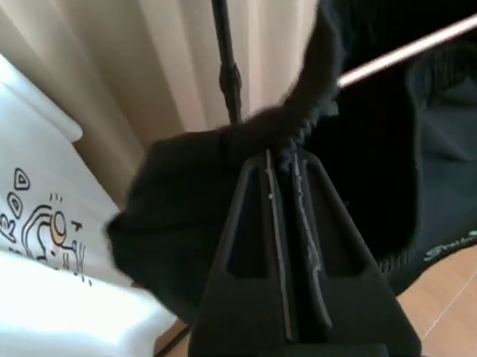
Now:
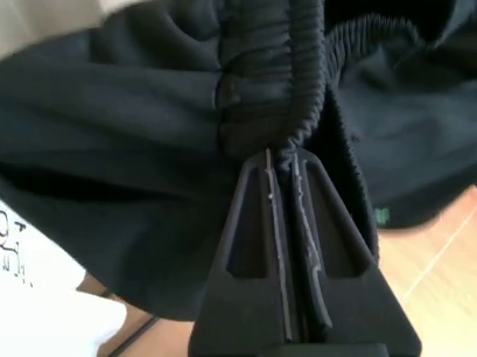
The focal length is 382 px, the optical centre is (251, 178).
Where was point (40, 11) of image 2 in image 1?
[83, 13]
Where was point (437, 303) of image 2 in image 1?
out of view
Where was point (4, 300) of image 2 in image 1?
[66, 298]
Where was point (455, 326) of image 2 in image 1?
out of view
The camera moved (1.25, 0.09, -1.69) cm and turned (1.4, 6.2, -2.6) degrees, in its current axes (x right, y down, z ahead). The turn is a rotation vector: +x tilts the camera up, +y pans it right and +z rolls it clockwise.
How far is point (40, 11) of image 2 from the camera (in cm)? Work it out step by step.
Same point in image 1: (83, 13)
Lens distortion: small
Without the rotation = (83, 13) rotated by (-1.4, -6.2, 2.6) degrees = (41, 7)
Parallax in y = 7 − 11 = -4 px, too small to triangulate
Depth by eye ≈ 61.4 cm
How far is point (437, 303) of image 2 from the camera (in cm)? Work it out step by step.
Same point in image 1: out of view, so can't triangulate
Depth by eye ≈ 126.9 cm
